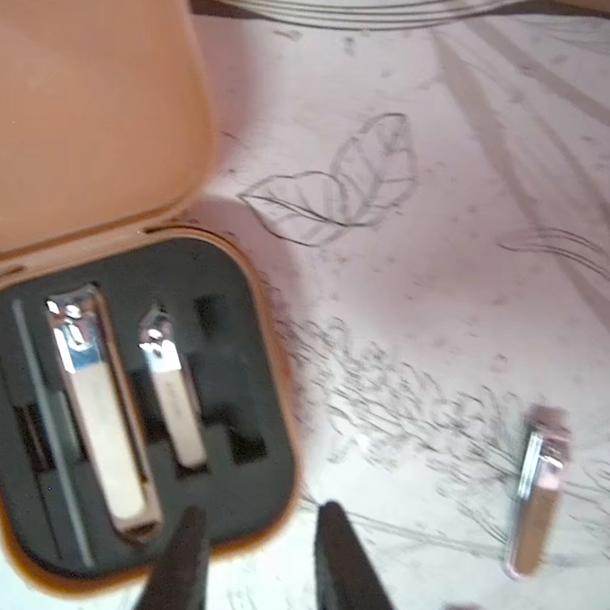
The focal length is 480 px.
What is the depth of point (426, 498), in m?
0.18
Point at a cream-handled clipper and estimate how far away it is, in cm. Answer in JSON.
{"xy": [77, 313], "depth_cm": 16.0}
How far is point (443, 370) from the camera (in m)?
0.18
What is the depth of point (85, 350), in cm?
16.0
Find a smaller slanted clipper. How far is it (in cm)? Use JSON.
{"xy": [177, 396], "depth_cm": 16.5}
